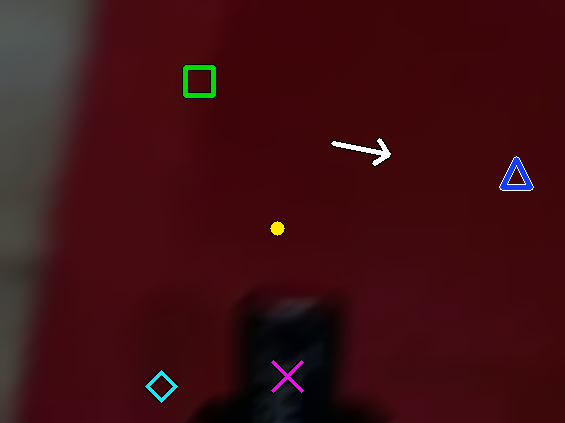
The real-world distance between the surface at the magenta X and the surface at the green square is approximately 7 cm.
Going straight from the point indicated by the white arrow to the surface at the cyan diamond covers 6 cm.
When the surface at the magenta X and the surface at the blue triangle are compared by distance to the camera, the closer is the surface at the magenta X.
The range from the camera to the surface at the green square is 14 cm.
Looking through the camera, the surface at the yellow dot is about 15 cm away.
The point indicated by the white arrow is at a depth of 14 cm.
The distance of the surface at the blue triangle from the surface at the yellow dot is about 4 cm.
